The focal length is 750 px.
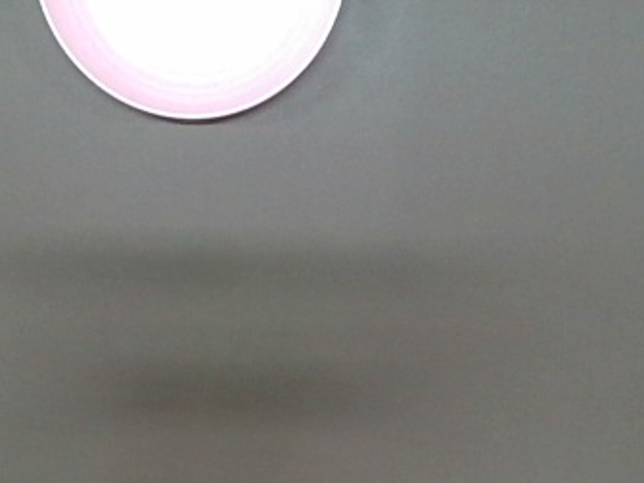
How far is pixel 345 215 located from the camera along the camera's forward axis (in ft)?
1.745

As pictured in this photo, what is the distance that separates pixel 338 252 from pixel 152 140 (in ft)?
0.498

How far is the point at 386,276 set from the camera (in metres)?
0.542

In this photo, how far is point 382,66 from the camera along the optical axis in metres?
0.517

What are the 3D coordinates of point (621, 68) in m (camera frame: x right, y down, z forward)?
(0.201, -0.116, 0.532)

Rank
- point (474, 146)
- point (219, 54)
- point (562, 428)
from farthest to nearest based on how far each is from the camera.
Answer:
point (562, 428), point (474, 146), point (219, 54)

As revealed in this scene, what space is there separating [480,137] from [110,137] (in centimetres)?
25.5

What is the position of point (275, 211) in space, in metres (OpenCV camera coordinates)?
(-0.034, -0.020, 0.527)

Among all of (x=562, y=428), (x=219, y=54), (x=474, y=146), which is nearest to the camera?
(x=219, y=54)

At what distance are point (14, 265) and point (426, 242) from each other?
296 mm

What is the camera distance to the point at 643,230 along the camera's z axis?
553mm

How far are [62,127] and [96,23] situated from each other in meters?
0.073

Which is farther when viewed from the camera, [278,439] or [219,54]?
[278,439]

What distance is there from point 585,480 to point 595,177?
0.233m

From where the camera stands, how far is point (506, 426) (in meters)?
0.570

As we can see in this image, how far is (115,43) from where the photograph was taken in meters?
0.491

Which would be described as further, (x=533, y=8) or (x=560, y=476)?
(x=560, y=476)

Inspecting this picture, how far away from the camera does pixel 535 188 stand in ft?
1.775

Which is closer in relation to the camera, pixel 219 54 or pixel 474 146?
pixel 219 54

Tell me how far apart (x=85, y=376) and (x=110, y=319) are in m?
0.049

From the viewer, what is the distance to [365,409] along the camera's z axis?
1.830 feet

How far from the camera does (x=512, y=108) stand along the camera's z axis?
1.738 ft

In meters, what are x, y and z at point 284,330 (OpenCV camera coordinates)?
(-0.028, 0.066, 0.542)
